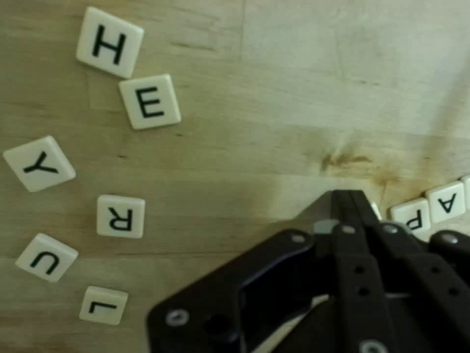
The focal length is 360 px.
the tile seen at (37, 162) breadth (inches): 0.8
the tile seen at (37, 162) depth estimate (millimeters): 140
